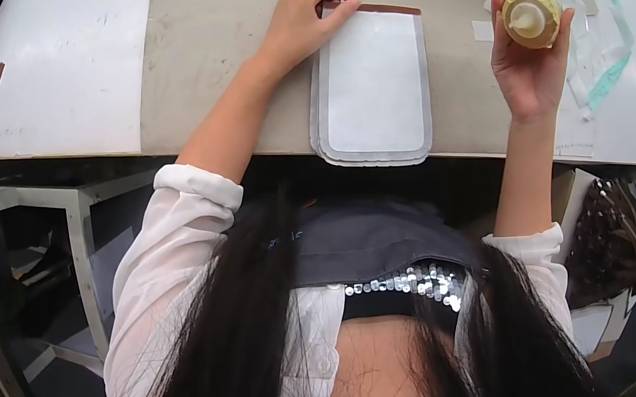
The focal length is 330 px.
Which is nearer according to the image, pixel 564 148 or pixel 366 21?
pixel 366 21

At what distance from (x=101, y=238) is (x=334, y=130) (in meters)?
0.521

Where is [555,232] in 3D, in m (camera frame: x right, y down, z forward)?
(0.303, 0.050, 0.341)

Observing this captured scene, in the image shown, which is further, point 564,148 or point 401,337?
point 564,148

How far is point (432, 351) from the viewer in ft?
0.696

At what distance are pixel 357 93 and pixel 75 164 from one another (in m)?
0.996

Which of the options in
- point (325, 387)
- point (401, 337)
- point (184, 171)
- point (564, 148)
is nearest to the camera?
point (325, 387)

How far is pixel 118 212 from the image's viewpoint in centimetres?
61.0

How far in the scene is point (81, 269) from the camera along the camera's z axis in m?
0.513

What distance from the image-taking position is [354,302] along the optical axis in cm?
25.1

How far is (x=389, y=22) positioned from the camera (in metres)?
0.345

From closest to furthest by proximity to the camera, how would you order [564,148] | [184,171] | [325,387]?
[325,387]
[184,171]
[564,148]

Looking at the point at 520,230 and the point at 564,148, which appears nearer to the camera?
the point at 520,230

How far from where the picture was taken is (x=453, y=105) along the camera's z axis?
0.400 m

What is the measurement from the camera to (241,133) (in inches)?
13.70

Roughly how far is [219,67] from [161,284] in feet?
0.866

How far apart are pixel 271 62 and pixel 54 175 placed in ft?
3.382

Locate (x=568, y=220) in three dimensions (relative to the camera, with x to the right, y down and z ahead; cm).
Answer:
(45.4, 5.1, 47.2)

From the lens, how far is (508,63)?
11.15 inches

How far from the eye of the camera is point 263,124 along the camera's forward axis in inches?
15.17

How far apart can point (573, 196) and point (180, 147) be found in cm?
63.8

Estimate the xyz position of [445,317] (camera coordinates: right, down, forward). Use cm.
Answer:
(10.0, 9.5, 23.5)

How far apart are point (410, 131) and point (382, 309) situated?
21.4cm
